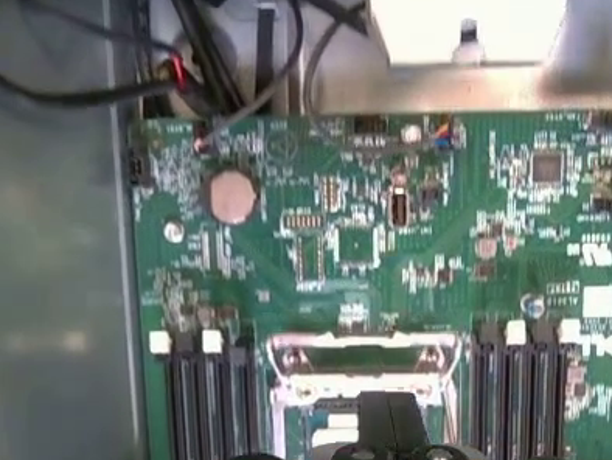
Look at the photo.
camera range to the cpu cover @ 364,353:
0.246m.
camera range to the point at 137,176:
0.241m.
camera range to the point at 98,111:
0.222m.
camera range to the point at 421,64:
0.152m.
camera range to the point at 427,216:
0.237m.
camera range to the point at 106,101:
0.184m.
